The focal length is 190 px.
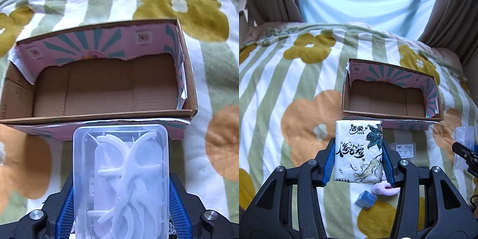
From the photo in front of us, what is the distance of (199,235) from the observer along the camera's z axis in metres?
0.060

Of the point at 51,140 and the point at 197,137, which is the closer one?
the point at 197,137

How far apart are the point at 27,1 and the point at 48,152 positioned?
20.92 inches

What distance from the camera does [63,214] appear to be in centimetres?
7.4

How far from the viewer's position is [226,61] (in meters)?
0.331

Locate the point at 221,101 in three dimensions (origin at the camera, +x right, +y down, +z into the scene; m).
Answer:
(0.194, -0.036, 0.331)

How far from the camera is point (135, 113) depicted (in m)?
0.245

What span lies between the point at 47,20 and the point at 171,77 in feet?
1.297

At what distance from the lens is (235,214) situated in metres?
0.241

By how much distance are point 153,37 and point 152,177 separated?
285 millimetres

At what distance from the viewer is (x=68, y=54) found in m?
0.373

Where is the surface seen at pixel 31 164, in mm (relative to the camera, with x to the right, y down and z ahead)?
(-169, 86, 337)

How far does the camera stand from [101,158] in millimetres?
117

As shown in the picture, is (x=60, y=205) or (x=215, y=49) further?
(x=215, y=49)

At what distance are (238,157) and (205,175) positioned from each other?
77 mm

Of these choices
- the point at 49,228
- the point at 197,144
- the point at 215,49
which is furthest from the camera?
the point at 215,49

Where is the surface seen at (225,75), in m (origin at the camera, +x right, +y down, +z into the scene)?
(0.208, -0.087, 0.330)

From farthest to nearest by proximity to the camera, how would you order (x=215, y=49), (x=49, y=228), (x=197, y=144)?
(x=215, y=49) > (x=197, y=144) > (x=49, y=228)

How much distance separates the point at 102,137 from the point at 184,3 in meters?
0.467

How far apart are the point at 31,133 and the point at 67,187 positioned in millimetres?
303

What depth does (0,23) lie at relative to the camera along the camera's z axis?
1.770 ft

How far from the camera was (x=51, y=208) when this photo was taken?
0.076 metres

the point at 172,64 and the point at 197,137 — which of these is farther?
the point at 172,64
